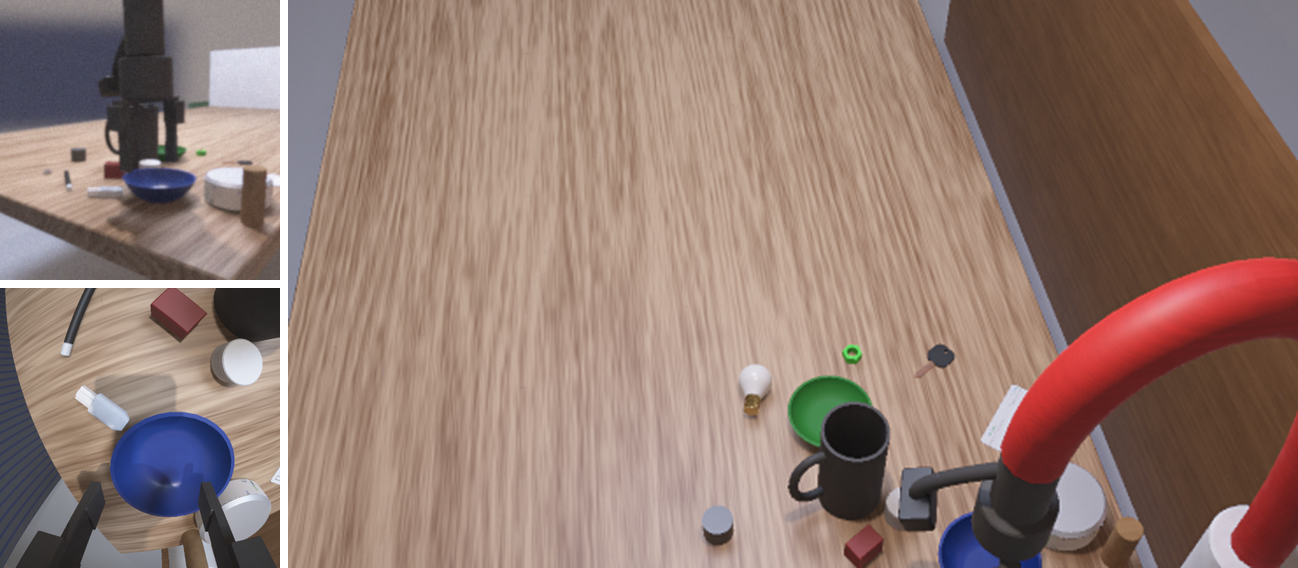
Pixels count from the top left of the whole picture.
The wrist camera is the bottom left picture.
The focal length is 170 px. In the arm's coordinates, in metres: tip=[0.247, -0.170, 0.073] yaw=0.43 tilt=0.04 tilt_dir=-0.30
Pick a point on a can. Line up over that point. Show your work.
Can: at (241, 509)
Where the gripper would land: (151, 462)
Error right in the picture ~ 0.084 m
Error up in the picture ~ -0.041 m
Picture right, in the arm's axes = (cos(yaw), sin(yaw)) = (cos(0.43), sin(0.43)) = (0.909, 0.417)
Picture up, in the arm's axes = (-sin(yaw), cos(yaw)) = (-0.417, 0.909)
Move = error right * picture right + error up * picture up = 0.084 * (0.909, 0.417) + (-0.041) * (-0.417, 0.909) = (0.093, -0.002) m
Goal = tip + move = (0.247, -0.170) + (0.093, -0.002) = (0.340, -0.172) m
Length of the move = sqrt(0.093**2 + (-0.002)**2) = 0.093 m
Lined up to begin with (within 0.02 m)? 0.093 >= 0.02, so no
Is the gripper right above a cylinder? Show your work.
Cylinder: at (237, 362)
Where the gripper would land: (151, 462)
Error right in the picture ~ 0.061 m
Error up in the picture ~ 0.087 m
Picture right, in the arm's axes = (cos(yaw), sin(yaw)) = (cos(0.43), sin(0.43)) = (0.909, 0.417)
Picture up, in the arm's axes = (-sin(yaw), cos(yaw)) = (-0.417, 0.909)
Move = error right * picture right + error up * picture up = 0.061 * (0.909, 0.417) + 0.087 * (-0.417, 0.909) = (0.019, 0.105) m
Goal = tip + move = (0.247, -0.170) + (0.019, 0.105) = (0.266, -0.065) m
Length of the move = sqrt(0.019**2 + 0.105**2) = 0.107 m
Lined up (within 0.02 m)? 0.107 >= 0.02, so no
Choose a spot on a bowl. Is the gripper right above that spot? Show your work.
Bowl: at (170, 463)
Where the gripper would land: (151, 462)
Error right in the picture ~ 0.018 m
Error up in the picture ~ -0.002 m
Picture right, in the arm's axes = (cos(yaw), sin(yaw)) = (cos(0.43), sin(0.43)) = (0.909, 0.417)
Picture up, in the arm's axes = (-sin(yaw), cos(yaw)) = (-0.417, 0.909)
Move = error right * picture right + error up * picture up = 0.018 * (0.909, 0.417) + (-0.002) * (-0.417, 0.909) = (0.017, 0.006) m
Goal = tip + move = (0.247, -0.170) + (0.017, 0.006) = (0.264, -0.164) m
Length of the move = sqrt(0.017**2 + 0.006**2) = 0.018 m
Lined up (within 0.02 m)? 0.018 < 0.02, so yes
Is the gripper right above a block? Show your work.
Block: at (177, 311)
Where the gripper would land: (151, 462)
Error right in the picture ~ 0.019 m
Error up in the picture ~ 0.118 m
Picture right, in the arm's axes = (cos(yaw), sin(yaw)) = (cos(0.43), sin(0.43)) = (0.909, 0.417)
Picture up, in the arm's axes = (-sin(yaw), cos(yaw)) = (-0.417, 0.909)
Move = error right * picture right + error up * picture up = 0.019 * (0.909, 0.417) + 0.118 * (-0.417, 0.909) = (-0.032, 0.115) m
Goal = tip + move = (0.247, -0.170) + (-0.032, 0.115) = (0.215, -0.055) m
Length of the move = sqrt((-0.032)**2 + 0.115**2) = 0.119 m
Lined up (within 0.02 m)? 0.119 >= 0.02, so no
